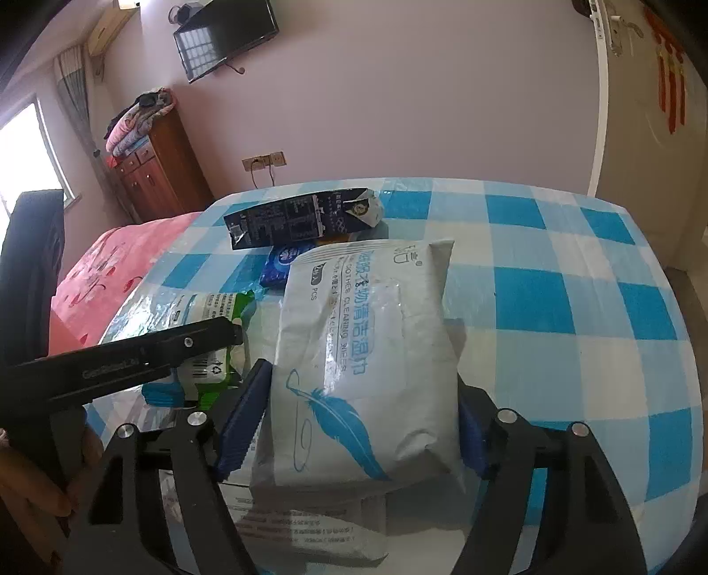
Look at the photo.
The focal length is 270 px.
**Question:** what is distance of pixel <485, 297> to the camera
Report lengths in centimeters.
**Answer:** The camera is separated from pixel <485, 297> by 16 cm.

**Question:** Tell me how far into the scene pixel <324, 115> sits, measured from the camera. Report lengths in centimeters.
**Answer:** By my estimate, pixel <324, 115> is 115 cm from the camera.

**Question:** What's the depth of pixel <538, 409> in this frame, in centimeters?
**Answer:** Pixel <538, 409> sits 11 cm from the camera.

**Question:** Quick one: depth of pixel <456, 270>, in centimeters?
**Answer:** From the viewpoint of this photo, pixel <456, 270> is 19 cm away.

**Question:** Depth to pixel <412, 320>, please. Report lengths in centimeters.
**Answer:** Along the camera's viewing axis, pixel <412, 320> is 10 cm out.

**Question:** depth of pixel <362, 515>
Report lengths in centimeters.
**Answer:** The distance from the camera to pixel <362, 515> is 9 cm.

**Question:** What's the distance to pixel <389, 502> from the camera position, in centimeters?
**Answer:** From the viewpoint of this photo, pixel <389, 502> is 10 cm away.

